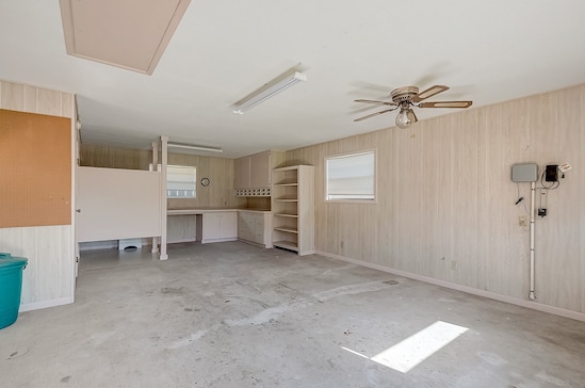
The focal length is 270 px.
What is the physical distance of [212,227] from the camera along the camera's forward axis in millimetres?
7775

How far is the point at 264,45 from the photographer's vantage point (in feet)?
7.38

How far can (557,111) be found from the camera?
3280 millimetres

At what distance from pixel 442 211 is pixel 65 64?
4.99m

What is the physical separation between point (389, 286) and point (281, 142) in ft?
12.4

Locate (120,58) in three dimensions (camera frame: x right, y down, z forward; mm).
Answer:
(-1539, -1213, 2399)

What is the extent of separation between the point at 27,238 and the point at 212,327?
7.89ft

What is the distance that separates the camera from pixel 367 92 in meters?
3.31

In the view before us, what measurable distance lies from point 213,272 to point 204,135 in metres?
2.80

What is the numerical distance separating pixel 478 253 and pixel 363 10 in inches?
140

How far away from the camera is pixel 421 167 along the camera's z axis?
14.9 ft

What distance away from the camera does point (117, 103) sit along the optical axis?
3.66 meters

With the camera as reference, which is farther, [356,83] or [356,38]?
[356,83]

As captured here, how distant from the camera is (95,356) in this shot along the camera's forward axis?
7.02 feet

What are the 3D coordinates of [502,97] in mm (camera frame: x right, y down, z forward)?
(2583, -1190, 3502)

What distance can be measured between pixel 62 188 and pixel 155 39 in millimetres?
2300

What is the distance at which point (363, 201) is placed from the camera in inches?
214

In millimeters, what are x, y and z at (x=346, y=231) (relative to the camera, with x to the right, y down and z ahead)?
(1118, 793, 5750)

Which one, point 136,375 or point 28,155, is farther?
point 28,155

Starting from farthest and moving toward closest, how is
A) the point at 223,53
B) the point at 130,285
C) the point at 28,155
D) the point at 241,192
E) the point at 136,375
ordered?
the point at 241,192, the point at 130,285, the point at 28,155, the point at 223,53, the point at 136,375

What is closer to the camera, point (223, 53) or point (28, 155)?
point (223, 53)

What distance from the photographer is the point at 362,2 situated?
1790 mm

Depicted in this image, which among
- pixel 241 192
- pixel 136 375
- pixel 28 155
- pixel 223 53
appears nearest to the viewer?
pixel 136 375
